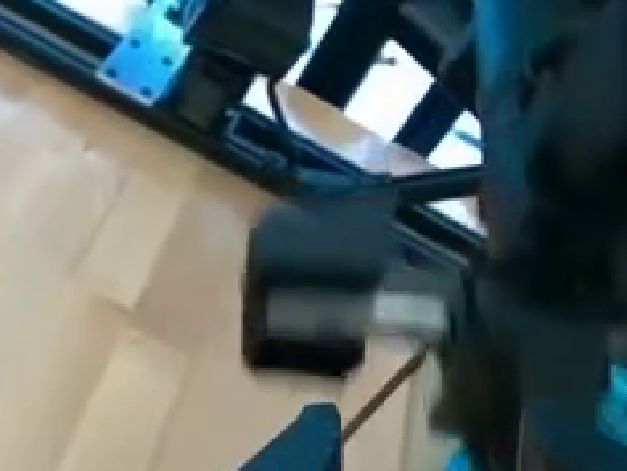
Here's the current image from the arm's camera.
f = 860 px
* **the spot at pixel [371, 451] vs the spot at pixel [556, 244] nearer:** the spot at pixel [556, 244]
* **camera depth of the spot at pixel [62, 239]:** 589mm
* **the spot at pixel [22, 101] depth value:** 664mm
* **camera-to-spot at pixel [56, 125] distance:** 664mm
* **camera range to the spot at pixel [554, 374]:** 188mm
* **the spot at pixel [56, 125] to the spot at pixel [554, 374] dist:** 548mm
* **d(the spot at pixel [22, 101], the spot at pixel [167, 181]):** 123mm
